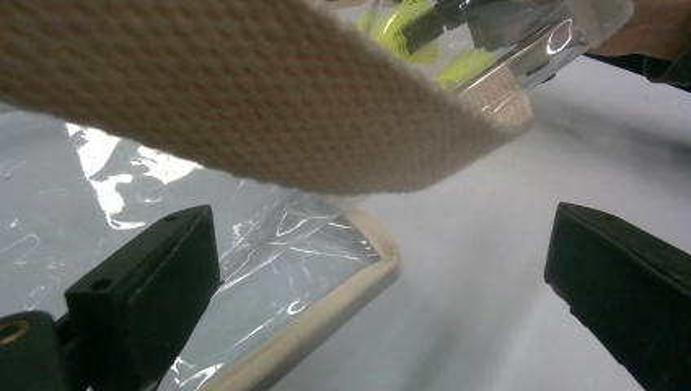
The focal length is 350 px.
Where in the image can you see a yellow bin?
Not found.

